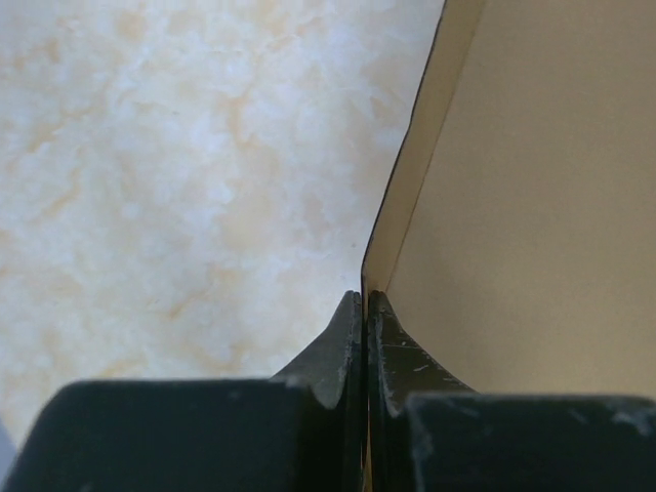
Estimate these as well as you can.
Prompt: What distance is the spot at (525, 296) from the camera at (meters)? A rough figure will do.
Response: 0.23 meters

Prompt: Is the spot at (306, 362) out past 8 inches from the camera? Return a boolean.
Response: false

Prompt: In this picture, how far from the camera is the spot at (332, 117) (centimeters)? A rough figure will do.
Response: 28 centimeters

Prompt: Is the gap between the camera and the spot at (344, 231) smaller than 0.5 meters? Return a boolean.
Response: true

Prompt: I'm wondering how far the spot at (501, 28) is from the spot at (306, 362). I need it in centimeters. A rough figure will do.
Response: 19 centimeters

